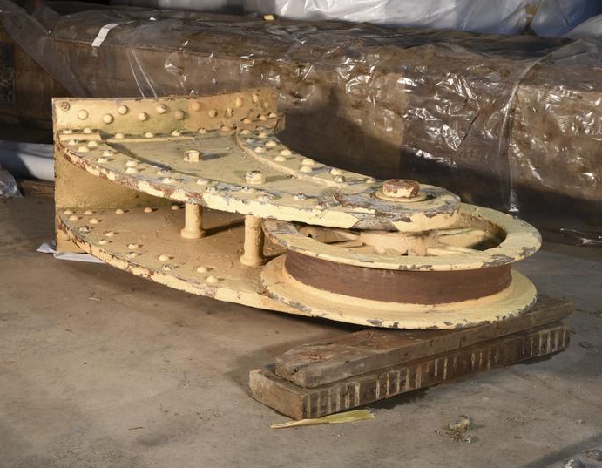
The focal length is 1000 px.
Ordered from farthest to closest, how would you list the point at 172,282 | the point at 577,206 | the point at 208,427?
1. the point at 577,206
2. the point at 172,282
3. the point at 208,427

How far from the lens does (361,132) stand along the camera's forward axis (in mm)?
5024

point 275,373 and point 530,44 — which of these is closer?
point 275,373

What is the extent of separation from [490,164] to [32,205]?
7.34ft

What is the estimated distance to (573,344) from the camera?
3.39 metres

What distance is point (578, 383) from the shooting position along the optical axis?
121 inches

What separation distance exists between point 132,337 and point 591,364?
150 cm

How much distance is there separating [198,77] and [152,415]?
3186 millimetres

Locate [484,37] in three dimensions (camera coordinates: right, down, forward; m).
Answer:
(0.97, -1.03, 5.27)

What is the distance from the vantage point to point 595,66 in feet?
14.6

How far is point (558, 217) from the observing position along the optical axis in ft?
14.8

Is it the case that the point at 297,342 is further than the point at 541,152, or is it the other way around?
the point at 541,152

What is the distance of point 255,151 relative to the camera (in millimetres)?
3579

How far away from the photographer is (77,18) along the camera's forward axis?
20.6 ft

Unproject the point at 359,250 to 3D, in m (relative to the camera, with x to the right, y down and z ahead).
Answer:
(0.18, 0.05, 3.04)

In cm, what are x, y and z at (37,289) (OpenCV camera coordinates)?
(-99, 21, 375)

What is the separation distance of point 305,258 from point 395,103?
2058 millimetres

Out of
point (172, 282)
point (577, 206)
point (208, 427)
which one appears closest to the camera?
point (208, 427)

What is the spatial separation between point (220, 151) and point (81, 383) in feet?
3.58

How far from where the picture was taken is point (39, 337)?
129 inches

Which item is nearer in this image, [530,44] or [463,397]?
[463,397]

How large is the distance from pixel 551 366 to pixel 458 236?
508 millimetres

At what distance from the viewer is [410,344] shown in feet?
9.45
